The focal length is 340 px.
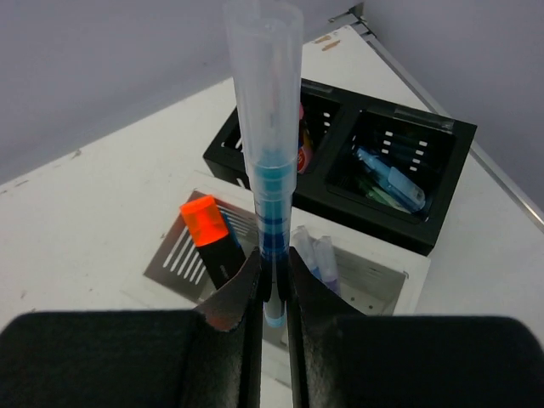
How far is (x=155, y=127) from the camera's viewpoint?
0.476 metres

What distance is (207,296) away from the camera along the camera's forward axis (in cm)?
32.3

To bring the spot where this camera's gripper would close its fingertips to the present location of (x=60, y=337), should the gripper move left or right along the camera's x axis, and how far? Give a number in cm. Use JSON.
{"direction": "left", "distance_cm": 2.1}

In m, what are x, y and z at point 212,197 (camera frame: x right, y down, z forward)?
(-0.049, -0.009, 0.247)

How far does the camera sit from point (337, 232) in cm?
22.8

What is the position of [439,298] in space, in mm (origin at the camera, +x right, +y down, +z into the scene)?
(156, 87, 321)

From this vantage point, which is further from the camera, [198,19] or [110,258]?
[198,19]

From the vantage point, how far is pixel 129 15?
16.10 inches

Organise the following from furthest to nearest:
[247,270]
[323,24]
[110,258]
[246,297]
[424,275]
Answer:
[323,24]
[110,258]
[424,275]
[247,270]
[246,297]

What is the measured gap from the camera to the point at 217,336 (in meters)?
0.044

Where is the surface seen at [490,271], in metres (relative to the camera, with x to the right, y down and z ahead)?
(0.208, 0.061, 0.325)

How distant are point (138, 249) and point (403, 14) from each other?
47.1 centimetres

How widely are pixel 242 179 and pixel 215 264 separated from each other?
0.071 meters

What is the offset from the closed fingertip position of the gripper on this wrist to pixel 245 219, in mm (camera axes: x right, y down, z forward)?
(-25, -10, 111)

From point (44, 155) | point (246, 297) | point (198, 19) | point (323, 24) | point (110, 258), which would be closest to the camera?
point (246, 297)

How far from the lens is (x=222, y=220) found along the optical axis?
0.250m

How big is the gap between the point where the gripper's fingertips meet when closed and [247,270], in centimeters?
3.2

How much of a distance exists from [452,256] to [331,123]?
184 millimetres

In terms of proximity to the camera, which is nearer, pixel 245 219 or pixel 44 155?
pixel 245 219

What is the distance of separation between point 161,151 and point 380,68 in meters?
0.325

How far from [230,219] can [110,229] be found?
219mm

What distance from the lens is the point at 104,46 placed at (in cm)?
42.4

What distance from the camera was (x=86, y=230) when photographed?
41.8 centimetres

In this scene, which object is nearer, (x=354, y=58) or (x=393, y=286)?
(x=393, y=286)

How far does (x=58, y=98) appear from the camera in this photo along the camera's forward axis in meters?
0.450

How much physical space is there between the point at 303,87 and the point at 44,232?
377 millimetres

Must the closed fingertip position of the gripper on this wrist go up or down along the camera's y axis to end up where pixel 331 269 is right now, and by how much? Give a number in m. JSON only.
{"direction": "down", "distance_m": 0.022}
